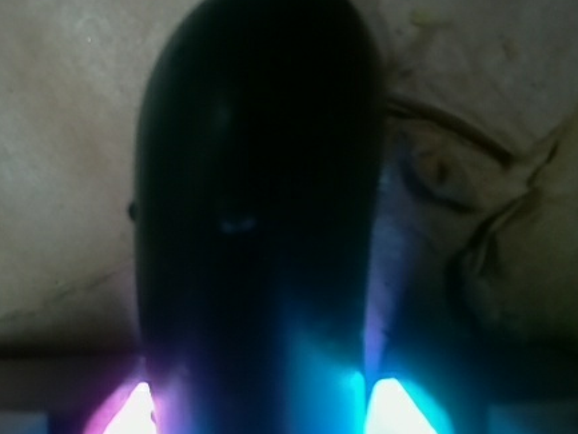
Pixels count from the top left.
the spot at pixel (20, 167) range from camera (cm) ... 6.0
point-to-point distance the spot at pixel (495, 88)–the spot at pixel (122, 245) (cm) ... 5.7
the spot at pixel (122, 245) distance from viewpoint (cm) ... 6.4
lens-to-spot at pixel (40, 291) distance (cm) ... 6.4
